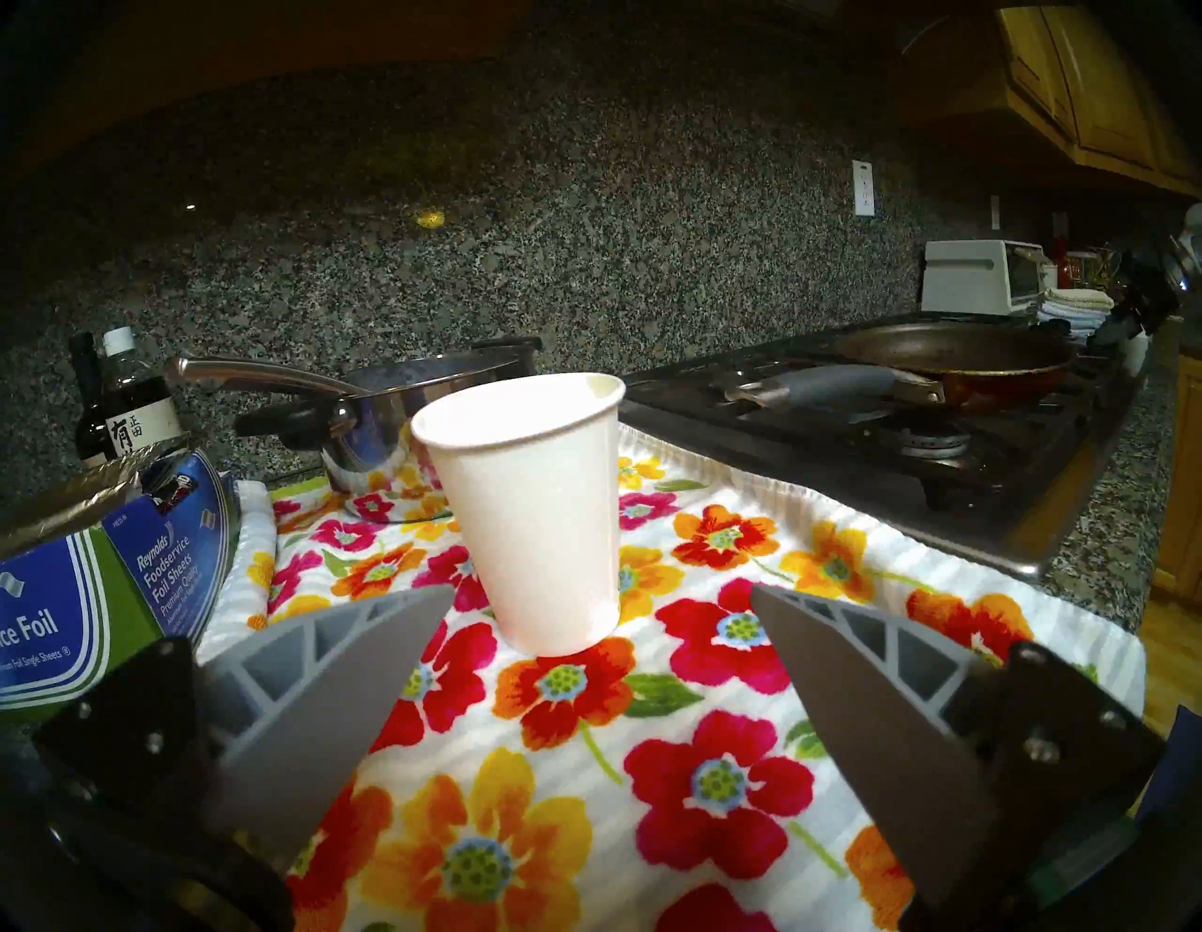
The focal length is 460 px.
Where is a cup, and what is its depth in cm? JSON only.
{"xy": [523, 451], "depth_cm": 14.7}
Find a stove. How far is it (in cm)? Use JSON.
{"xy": [991, 486], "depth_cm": 22.2}
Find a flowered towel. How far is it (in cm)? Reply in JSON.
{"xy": [644, 781], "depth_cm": 13.1}
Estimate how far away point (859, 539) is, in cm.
20.8
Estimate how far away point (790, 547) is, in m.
0.246
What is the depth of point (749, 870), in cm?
9.9
